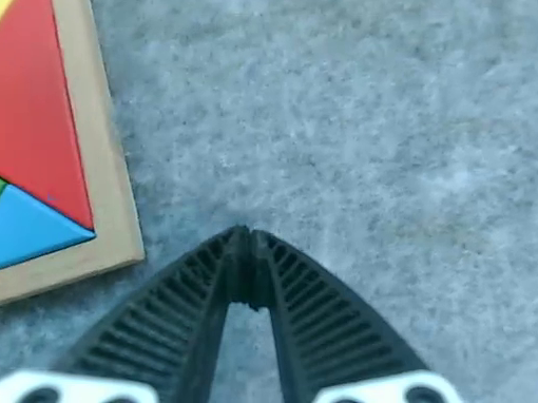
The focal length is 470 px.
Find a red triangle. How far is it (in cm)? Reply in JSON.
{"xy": [7, 115], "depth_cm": 15.4}
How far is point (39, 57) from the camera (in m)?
0.157
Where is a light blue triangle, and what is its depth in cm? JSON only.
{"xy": [21, 229], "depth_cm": 14.5}
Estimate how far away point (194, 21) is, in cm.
16.2
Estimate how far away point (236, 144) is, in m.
0.150
